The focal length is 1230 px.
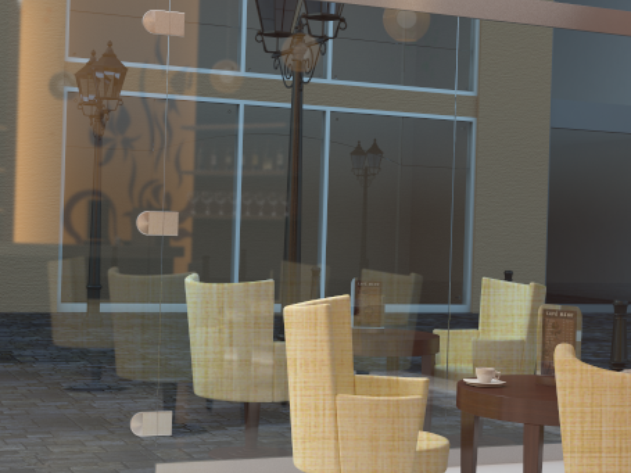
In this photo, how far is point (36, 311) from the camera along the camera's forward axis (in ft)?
19.5

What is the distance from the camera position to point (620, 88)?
7.21 meters

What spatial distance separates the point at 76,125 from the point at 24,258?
689mm

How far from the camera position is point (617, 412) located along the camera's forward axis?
2.84 metres

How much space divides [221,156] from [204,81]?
387 millimetres

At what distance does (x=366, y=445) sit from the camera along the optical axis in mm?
4614

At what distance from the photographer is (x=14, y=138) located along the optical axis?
19.3 ft

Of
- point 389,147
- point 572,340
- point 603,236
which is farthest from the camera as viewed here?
point 603,236

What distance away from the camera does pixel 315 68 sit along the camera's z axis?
6.47 meters

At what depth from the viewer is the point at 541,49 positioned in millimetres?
6996

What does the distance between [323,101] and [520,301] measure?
1.63 m

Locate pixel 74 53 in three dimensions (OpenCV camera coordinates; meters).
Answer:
(-1.17, -0.89, 5.99)

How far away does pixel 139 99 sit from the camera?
612 centimetres

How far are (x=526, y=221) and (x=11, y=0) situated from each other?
304 centimetres

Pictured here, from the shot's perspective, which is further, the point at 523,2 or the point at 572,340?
the point at 523,2

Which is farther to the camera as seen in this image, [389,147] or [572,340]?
[389,147]

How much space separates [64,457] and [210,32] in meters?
2.22

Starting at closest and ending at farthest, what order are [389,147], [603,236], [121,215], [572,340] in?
1. [572,340]
2. [121,215]
3. [389,147]
4. [603,236]

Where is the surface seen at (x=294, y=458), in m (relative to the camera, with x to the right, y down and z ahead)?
(-0.08, 0.88, 4.89)

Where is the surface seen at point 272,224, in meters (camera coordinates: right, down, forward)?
(-0.22, -0.07, 6.39)

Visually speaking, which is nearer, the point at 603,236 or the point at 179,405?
the point at 179,405

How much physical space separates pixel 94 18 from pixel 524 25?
2447mm

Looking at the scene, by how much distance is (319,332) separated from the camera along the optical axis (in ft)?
15.2
